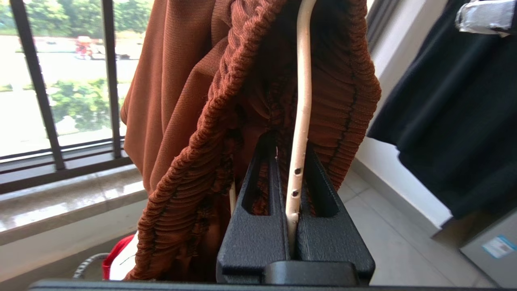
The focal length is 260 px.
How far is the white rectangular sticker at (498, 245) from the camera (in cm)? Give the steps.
Physical size: about 8.0 cm
Edge pixels: (494, 237), (504, 256)
Size in pixels = sqrt((504 - 494)^2 + (256 - 237)^2) = 21 px
Distance from the camera = focal length * physical size / size in pixels = 260 * 8.0 / 21 = 99.0 cm
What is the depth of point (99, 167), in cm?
74.9
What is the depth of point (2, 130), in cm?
60.0
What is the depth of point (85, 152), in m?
0.74
